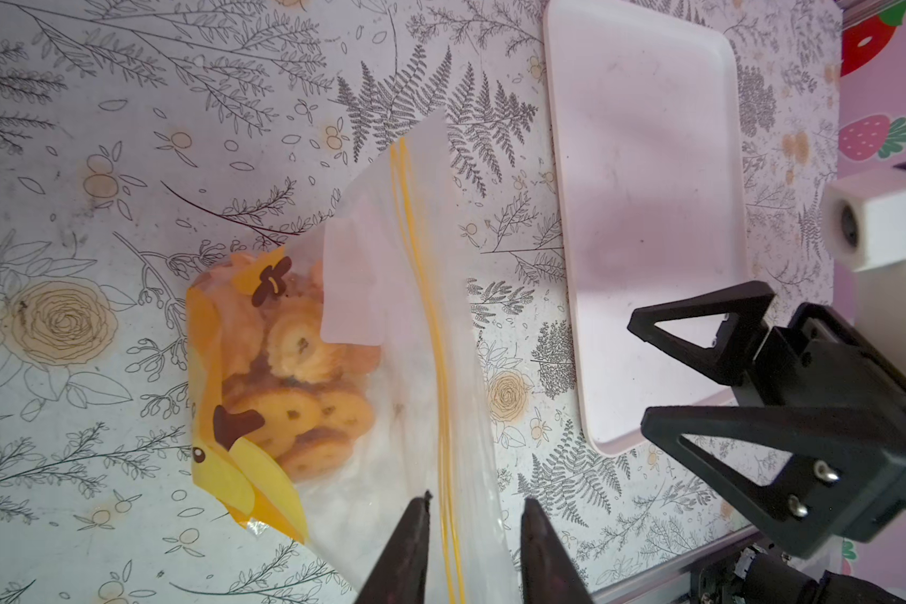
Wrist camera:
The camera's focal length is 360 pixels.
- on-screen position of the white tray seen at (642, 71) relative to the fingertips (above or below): above
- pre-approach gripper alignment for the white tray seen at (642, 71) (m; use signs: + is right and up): (+0.161, +0.123)
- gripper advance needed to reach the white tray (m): 0.348
